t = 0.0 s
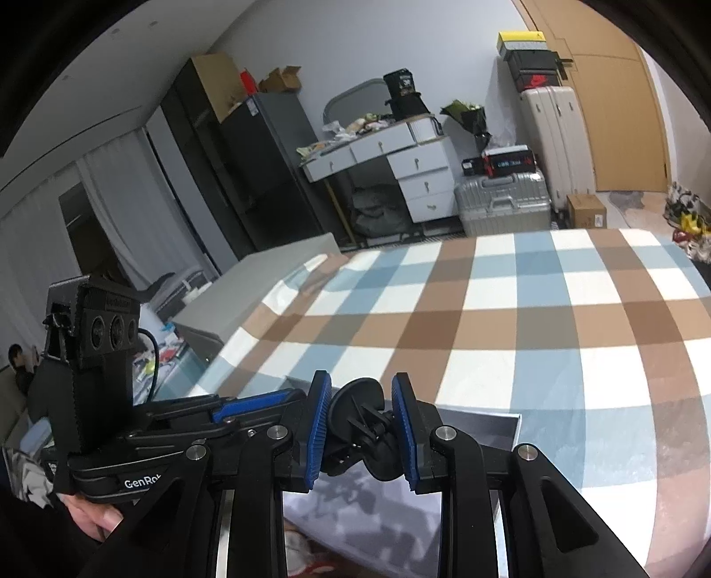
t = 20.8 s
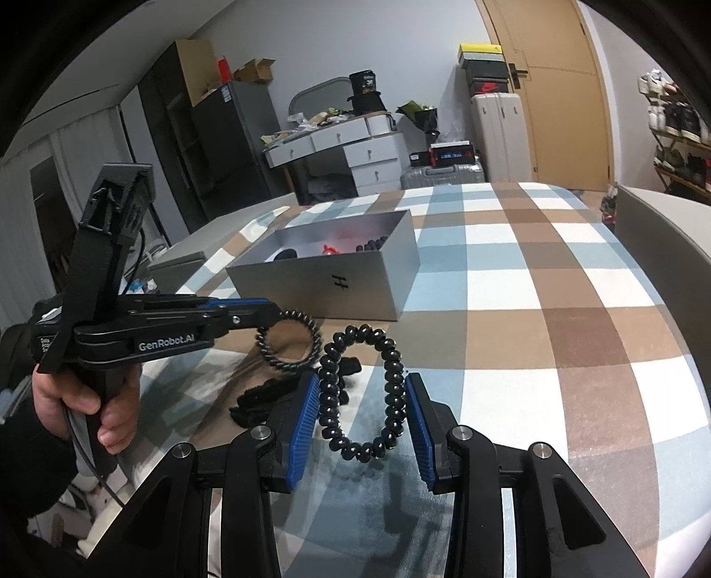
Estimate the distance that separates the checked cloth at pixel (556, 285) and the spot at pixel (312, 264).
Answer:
Roughly 21.8 centimetres.
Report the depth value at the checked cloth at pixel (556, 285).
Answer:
Roughly 20.4 centimetres.
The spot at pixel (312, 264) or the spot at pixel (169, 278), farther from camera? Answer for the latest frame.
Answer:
The spot at pixel (169, 278).
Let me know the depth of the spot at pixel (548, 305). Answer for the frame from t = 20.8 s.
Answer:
Roughly 18.9 centimetres.
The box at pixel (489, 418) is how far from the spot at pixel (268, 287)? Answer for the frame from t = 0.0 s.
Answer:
Roughly 46.1 centimetres.
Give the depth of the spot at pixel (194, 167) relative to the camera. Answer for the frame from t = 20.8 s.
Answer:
Roughly 199.0 centimetres.
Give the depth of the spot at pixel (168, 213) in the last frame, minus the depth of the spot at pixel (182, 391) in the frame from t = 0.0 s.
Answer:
165.6 centimetres.
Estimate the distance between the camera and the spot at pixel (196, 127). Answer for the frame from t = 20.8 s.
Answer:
Roughly 162.7 centimetres.
